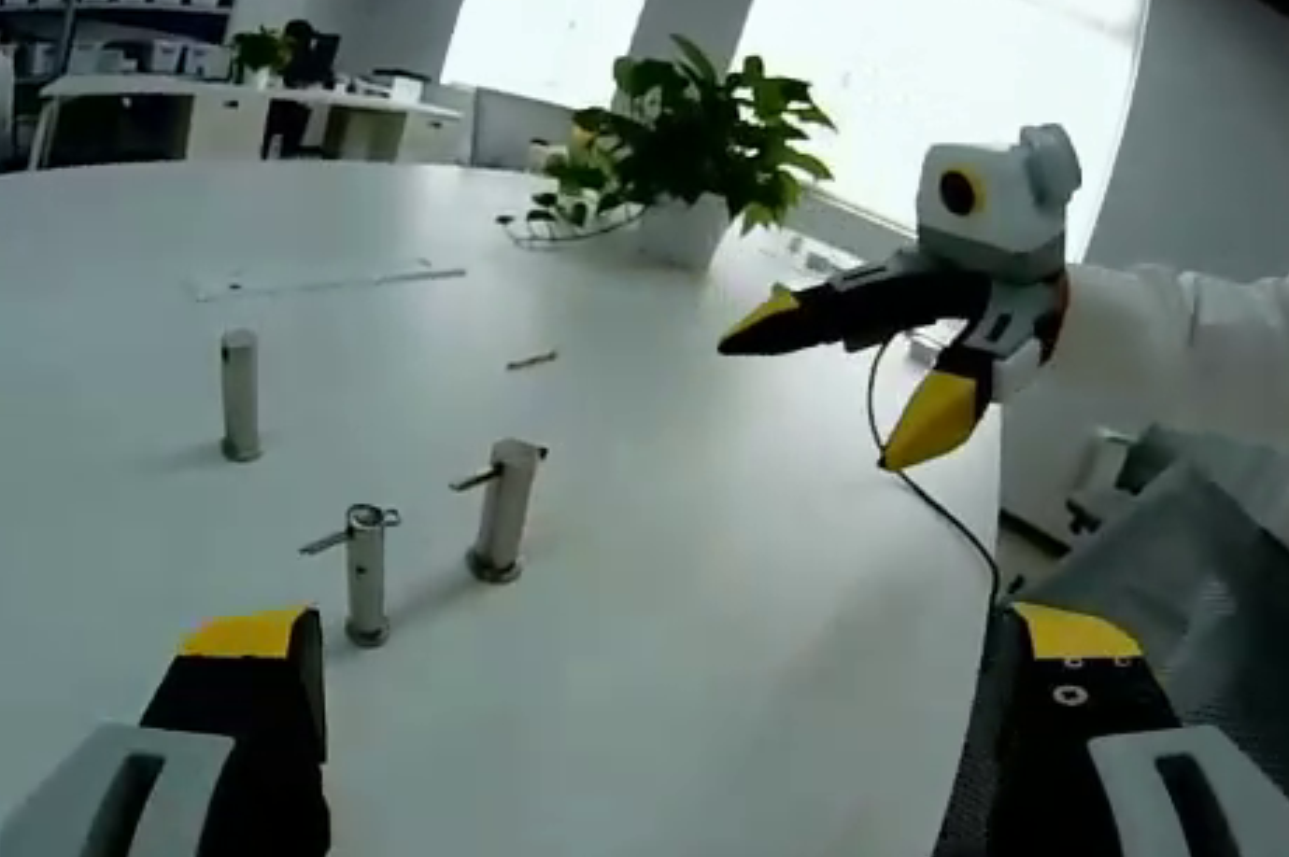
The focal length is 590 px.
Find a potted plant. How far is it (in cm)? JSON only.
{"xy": [701, 149], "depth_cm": 83.7}
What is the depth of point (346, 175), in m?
0.890
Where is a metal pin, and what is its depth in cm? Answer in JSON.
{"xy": [494, 550], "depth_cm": 24.3}
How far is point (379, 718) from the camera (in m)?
0.164
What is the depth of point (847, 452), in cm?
48.4
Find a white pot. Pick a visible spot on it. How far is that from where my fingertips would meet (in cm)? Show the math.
Where the fingertips would meet: pixel (665, 634), depth ~ 11.6 cm
White pot: pixel (676, 233), depth ~ 90.1 cm
Forward = object depth - fingertip depth = 90.1 - 11.6 = 78.5 cm
Right of the fingertips ~ 3.9 cm
Down from the fingertips ~ -24.9 cm
Total distance = sqrt(forward**2 + right**2 + down**2) = sqrt(78.5**2 + 3.9**2 + (-24.9)**2) = 82.4 cm
